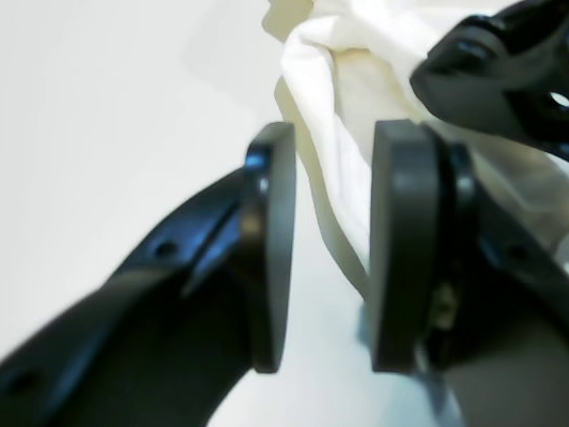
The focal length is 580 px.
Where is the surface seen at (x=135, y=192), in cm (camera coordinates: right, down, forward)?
(-5.8, -0.9, 24.1)

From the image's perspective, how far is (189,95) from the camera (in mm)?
270

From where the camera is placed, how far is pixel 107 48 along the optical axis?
0.28 metres

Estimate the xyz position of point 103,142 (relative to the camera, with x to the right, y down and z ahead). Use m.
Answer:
(-0.073, -0.029, 0.250)

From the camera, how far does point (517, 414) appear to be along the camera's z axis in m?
0.08

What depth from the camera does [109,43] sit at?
0.910 ft

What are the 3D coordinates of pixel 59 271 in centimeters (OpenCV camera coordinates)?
(-7.8, 2.0, 21.8)

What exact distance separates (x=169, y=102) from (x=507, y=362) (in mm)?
217

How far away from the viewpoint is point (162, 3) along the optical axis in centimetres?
29.7

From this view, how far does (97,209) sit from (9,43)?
92 millimetres

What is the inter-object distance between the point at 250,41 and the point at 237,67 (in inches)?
0.78

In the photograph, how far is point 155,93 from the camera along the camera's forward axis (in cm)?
26.7

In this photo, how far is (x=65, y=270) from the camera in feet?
0.72

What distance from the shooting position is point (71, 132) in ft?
0.82

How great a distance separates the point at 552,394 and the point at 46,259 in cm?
19.2

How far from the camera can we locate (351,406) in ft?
0.70

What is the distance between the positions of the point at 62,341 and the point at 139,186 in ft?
0.58

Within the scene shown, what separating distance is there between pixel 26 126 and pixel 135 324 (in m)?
0.20
